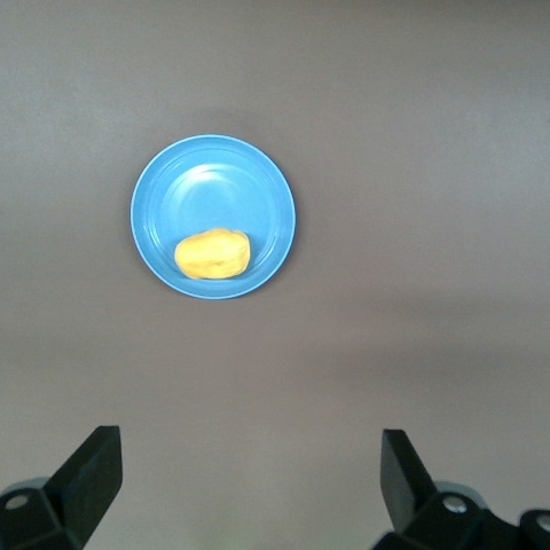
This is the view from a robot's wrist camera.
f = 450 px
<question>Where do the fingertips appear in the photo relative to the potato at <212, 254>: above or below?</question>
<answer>Below.</answer>
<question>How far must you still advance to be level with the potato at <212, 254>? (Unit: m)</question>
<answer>0.36 meters.</answer>
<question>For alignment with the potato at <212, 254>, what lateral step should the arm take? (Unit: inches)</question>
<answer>3 inches left.</answer>
